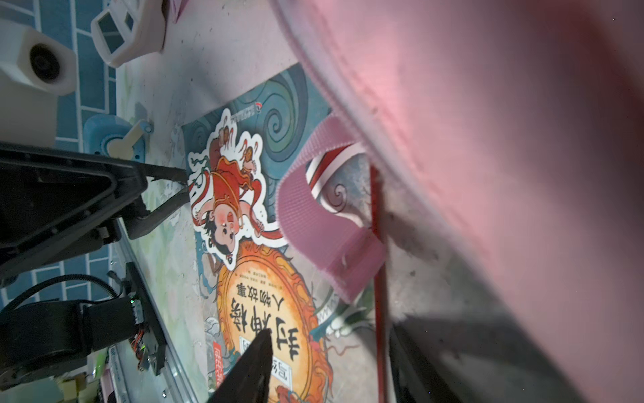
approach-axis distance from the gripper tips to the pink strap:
0.9 cm
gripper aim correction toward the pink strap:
right: 1.3 cm, up: 3.3 cm
